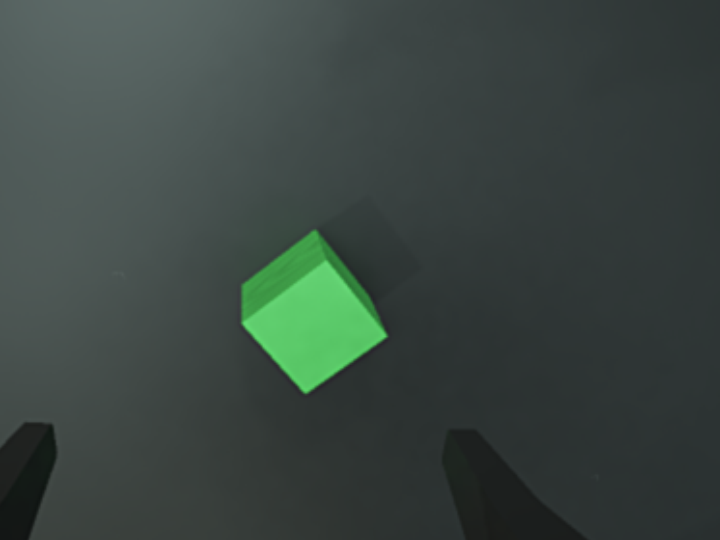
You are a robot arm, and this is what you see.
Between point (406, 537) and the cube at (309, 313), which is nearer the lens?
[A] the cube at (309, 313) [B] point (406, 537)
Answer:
A
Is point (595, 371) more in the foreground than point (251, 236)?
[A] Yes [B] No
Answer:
B
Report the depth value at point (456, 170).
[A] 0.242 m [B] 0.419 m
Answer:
A
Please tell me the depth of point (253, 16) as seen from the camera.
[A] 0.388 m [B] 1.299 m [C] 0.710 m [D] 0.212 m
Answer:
D
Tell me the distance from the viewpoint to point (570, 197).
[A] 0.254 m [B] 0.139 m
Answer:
A
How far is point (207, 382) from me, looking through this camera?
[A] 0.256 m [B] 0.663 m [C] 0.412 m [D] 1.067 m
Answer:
A
